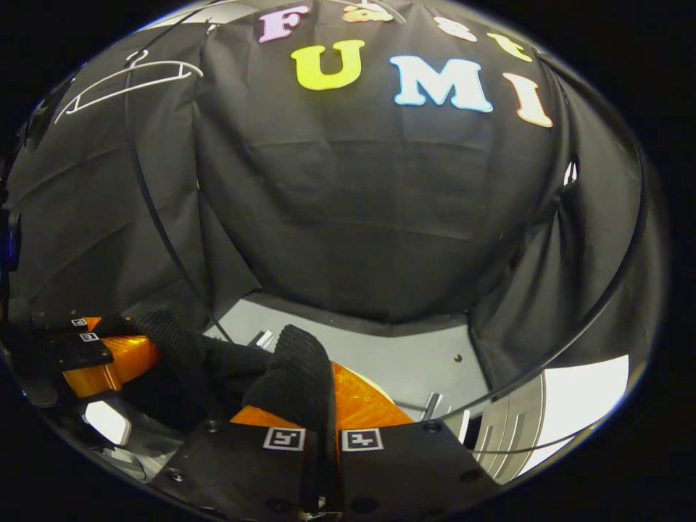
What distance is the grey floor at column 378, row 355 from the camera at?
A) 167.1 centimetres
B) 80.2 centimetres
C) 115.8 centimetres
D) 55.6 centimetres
B) 80.2 centimetres
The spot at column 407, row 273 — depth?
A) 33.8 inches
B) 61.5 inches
A) 33.8 inches
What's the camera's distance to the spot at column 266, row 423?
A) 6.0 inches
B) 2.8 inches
B) 2.8 inches
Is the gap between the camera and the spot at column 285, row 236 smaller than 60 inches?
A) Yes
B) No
A) Yes
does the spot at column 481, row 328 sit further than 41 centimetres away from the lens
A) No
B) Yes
B) Yes
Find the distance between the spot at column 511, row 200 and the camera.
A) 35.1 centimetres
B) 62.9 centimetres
B) 62.9 centimetres
